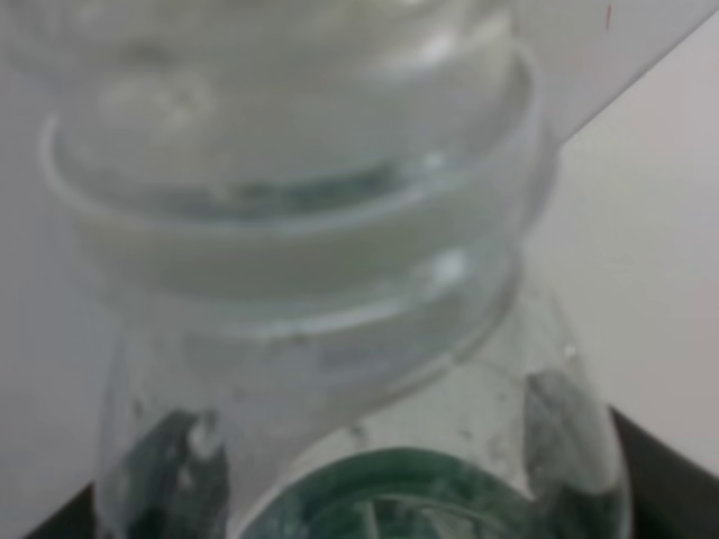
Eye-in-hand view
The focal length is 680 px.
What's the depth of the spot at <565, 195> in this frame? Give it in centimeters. 27.8 centimeters
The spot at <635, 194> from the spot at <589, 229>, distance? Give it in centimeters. 2.9 centimeters
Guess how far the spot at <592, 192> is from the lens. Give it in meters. 0.277 meters
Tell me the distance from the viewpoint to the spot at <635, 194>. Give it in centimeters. 27.0 centimeters
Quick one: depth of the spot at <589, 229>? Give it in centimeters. 25.7 centimeters
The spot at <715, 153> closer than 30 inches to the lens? yes
